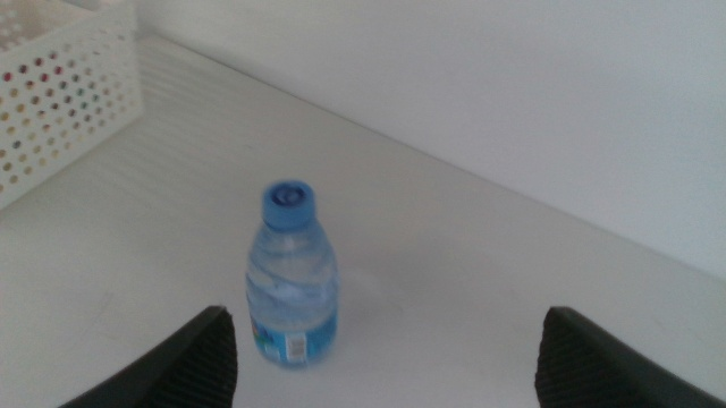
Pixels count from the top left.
In terms of depth, which comes first from the camera: the bottle near (292, 282) or the dustbin near (57, 103)?

the bottle

the bottle near (292, 282), width
Use mm. Roughly is fine.

60 millimetres

